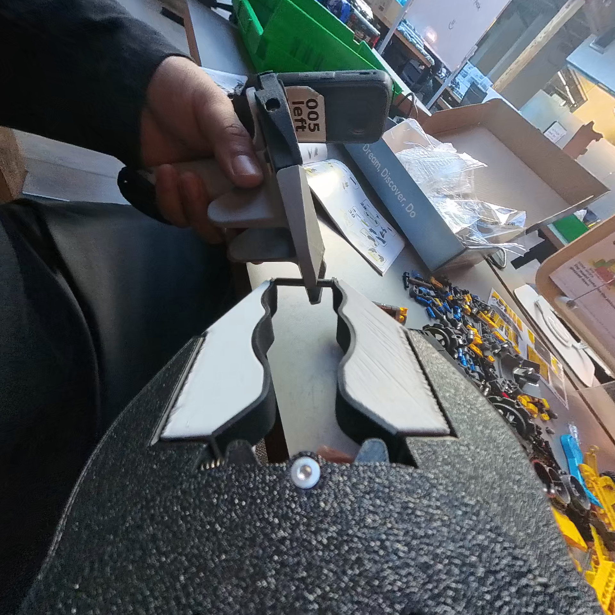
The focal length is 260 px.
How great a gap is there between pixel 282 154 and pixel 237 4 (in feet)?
1.827

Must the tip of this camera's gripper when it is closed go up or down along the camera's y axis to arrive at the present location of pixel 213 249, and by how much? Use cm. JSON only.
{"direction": "up", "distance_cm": 6.0}

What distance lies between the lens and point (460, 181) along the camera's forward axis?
1.596 feet

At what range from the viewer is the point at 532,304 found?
0.578m

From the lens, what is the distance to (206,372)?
7.8 cm

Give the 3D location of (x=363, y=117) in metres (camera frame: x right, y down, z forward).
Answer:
(0.043, -0.147, 0.200)

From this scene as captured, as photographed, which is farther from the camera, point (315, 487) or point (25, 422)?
point (25, 422)

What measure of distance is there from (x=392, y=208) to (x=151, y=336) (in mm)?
371

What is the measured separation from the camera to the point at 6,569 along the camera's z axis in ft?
0.419

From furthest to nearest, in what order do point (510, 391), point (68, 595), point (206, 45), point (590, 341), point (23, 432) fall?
point (590, 341) → point (206, 45) → point (510, 391) → point (23, 432) → point (68, 595)

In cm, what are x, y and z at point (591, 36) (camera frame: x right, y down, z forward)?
(493.3, -471.1, 448.3)

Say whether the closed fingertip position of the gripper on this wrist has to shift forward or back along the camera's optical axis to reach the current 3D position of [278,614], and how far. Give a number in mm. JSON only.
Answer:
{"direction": "back", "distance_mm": 116}

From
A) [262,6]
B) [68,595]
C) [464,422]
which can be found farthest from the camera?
[262,6]

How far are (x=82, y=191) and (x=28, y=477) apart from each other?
3.712ft

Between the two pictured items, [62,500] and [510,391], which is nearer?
[62,500]

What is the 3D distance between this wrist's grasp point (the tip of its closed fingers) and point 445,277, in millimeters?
334

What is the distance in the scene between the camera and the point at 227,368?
3.15 inches

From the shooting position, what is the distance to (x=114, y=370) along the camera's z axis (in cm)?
20.7

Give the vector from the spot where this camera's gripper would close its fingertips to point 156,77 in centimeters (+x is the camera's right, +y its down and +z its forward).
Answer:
(-9.3, -12.8, 0.6)

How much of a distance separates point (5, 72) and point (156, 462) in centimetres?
25.6

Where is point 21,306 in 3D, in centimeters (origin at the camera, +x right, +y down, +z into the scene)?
(-16.4, 0.0, 14.7)

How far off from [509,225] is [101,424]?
0.582m

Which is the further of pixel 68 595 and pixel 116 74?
pixel 116 74

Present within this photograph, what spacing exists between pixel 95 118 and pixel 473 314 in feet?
1.536

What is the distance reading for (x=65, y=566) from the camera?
0.043 metres

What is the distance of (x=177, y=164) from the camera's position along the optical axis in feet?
0.575

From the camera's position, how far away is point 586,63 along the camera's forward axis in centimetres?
451.1
